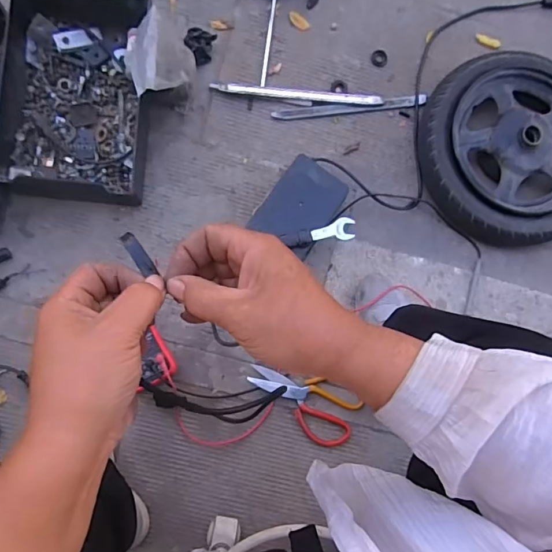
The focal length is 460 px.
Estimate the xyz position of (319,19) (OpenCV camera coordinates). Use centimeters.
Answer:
(8.1, -46.9, 92.6)

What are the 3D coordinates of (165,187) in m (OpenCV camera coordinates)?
(-0.192, -0.148, 0.827)

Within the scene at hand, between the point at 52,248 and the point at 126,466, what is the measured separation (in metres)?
0.391

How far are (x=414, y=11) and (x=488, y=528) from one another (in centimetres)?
95.0

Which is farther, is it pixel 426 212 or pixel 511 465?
pixel 426 212

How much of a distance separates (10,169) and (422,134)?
0.699m

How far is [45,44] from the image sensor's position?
2.719ft

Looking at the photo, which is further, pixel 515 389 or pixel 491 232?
pixel 491 232

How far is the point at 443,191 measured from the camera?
2.753 feet

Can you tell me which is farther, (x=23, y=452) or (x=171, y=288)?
(x=171, y=288)

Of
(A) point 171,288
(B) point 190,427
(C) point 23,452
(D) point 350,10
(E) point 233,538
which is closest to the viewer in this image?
(C) point 23,452

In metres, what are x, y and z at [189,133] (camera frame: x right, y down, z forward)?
(-0.152, -0.246, 0.853)

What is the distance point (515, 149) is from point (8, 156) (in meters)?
0.856

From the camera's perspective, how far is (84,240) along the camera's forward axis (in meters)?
0.804

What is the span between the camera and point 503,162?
84.7 centimetres

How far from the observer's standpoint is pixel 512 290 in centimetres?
85.9

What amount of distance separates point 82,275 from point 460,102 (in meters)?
0.783

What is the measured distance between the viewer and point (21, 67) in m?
0.810

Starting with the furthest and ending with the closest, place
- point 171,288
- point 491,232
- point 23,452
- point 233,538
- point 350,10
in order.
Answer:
point 350,10
point 491,232
point 233,538
point 171,288
point 23,452

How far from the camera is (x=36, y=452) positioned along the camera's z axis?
0.757ft

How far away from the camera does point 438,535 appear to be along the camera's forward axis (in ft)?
0.915

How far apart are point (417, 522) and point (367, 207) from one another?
63.1cm

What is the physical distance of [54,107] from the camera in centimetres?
82.4
